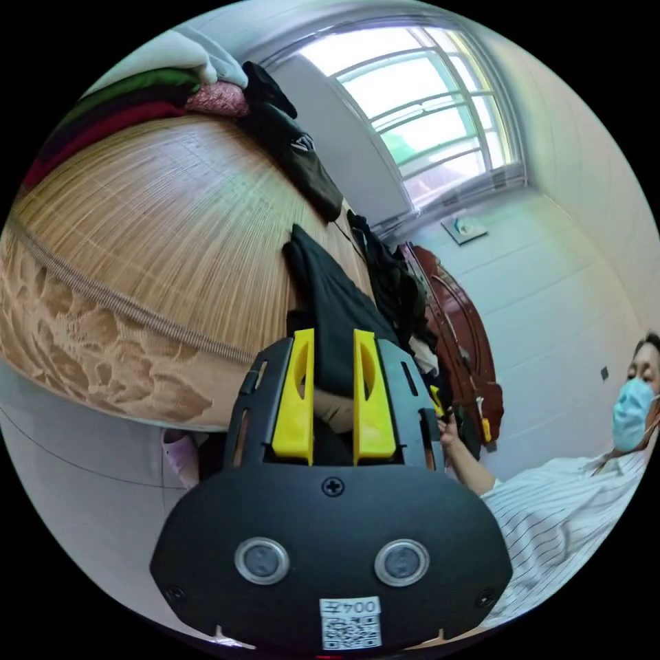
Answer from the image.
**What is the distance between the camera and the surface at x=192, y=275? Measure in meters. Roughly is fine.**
0.2 m or so.

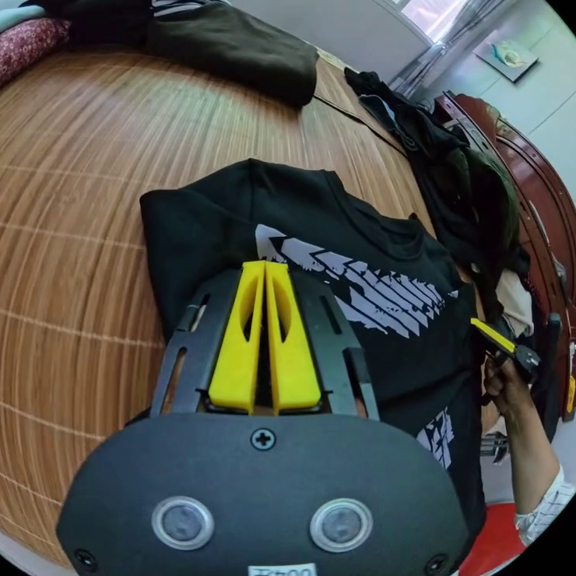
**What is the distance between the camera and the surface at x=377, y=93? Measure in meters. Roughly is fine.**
0.6 m or so.

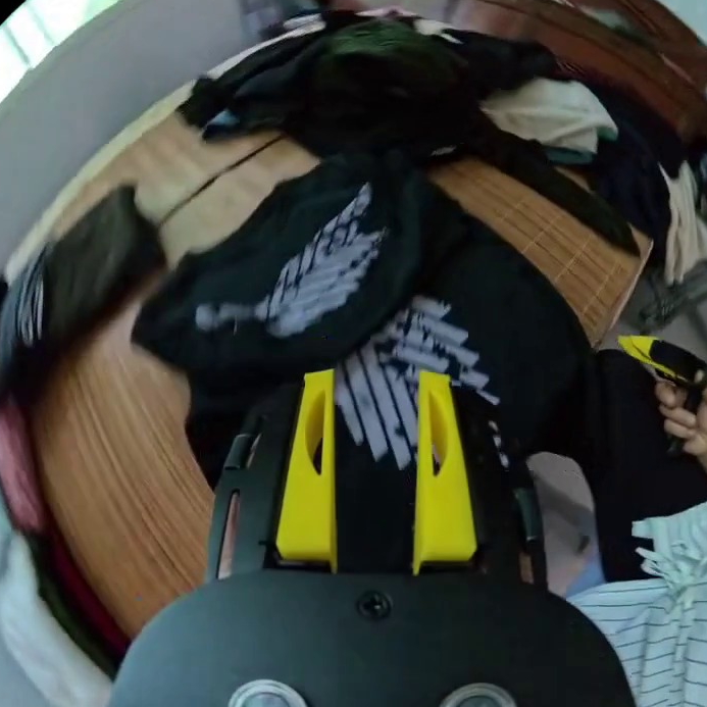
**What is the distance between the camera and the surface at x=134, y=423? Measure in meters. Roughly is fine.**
0.4 m or so.

